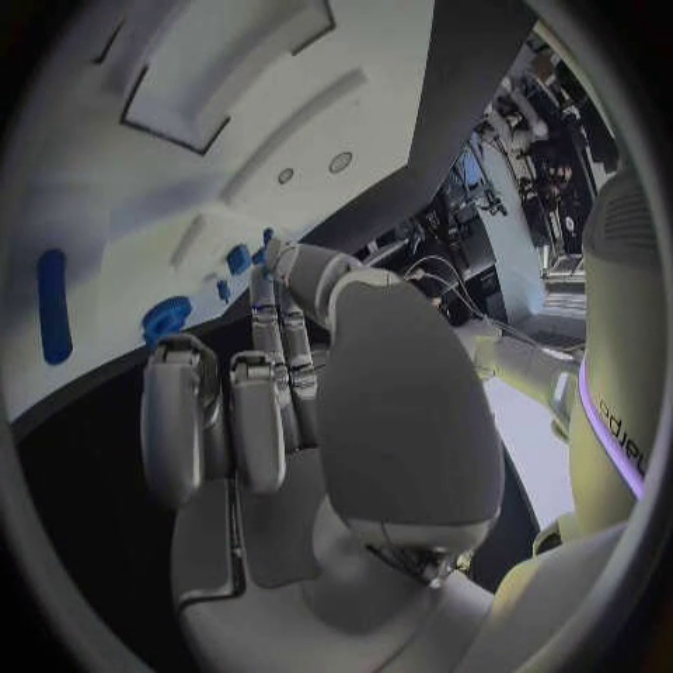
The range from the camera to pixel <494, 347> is 350 millimeters.
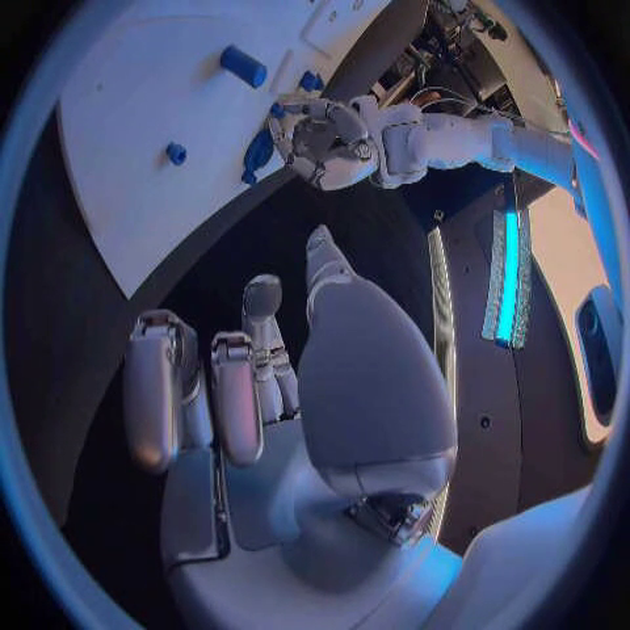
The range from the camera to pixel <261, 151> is 221 millimeters.
